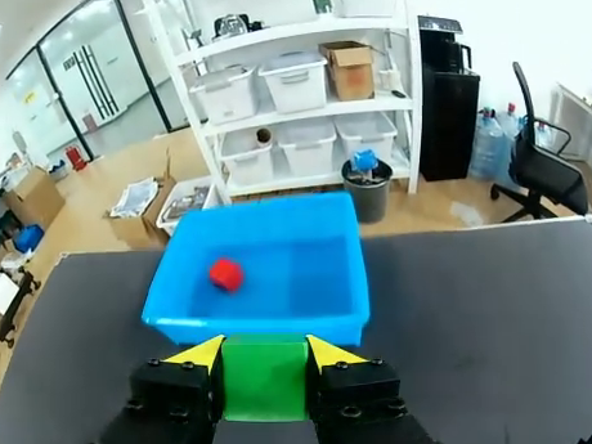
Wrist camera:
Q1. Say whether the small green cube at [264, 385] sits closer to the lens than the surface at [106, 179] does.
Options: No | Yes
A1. Yes

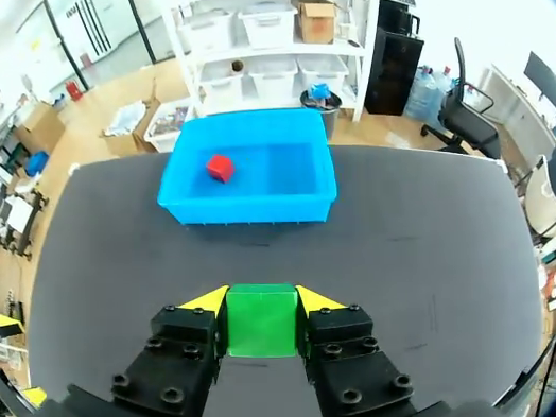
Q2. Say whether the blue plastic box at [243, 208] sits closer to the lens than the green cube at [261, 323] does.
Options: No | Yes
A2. No

